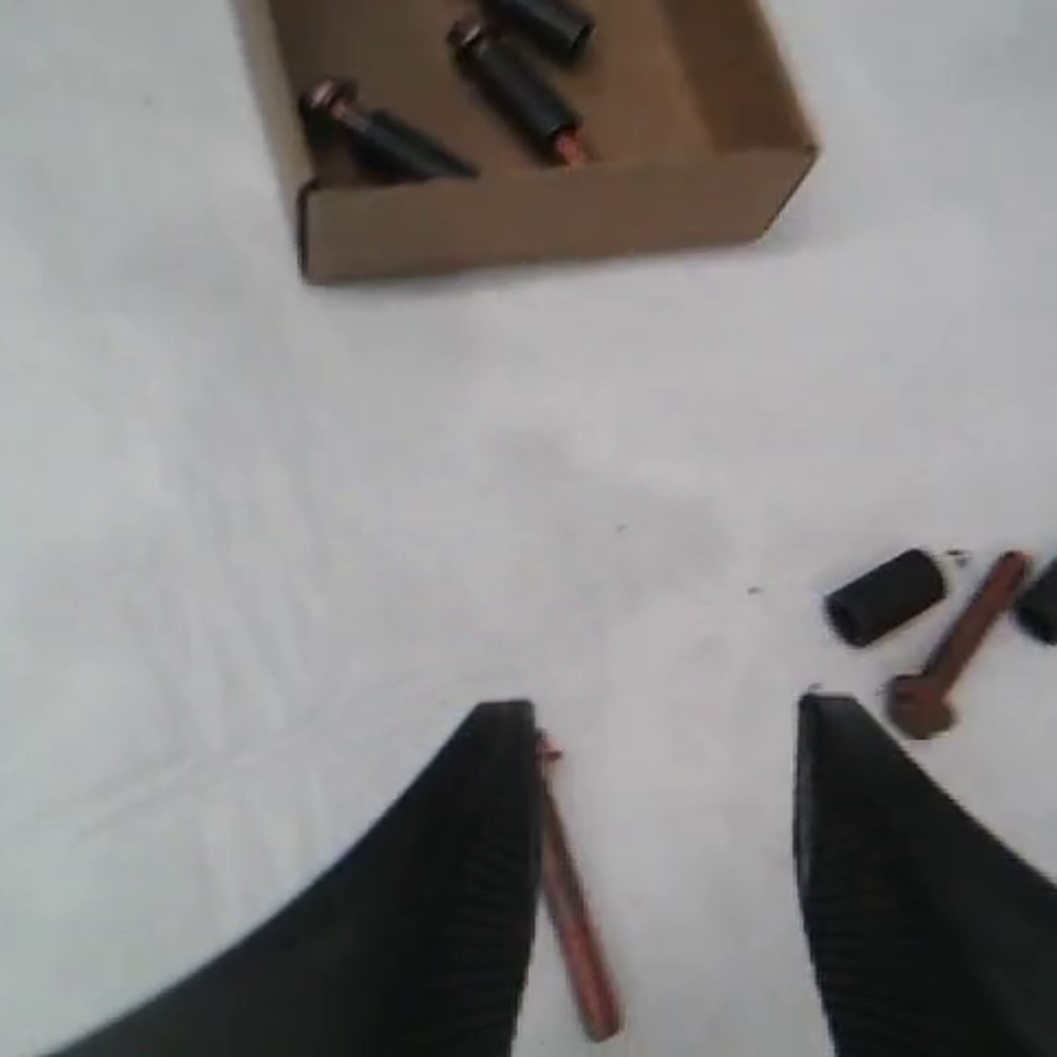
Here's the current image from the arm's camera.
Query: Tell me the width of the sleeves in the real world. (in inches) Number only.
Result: 0.7
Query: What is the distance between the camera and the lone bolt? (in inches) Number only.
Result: 10.6
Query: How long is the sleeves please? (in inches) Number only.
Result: 1.5
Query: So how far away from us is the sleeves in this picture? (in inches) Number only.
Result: 12.5
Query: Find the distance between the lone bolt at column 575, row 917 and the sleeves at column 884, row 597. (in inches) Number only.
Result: 4.9
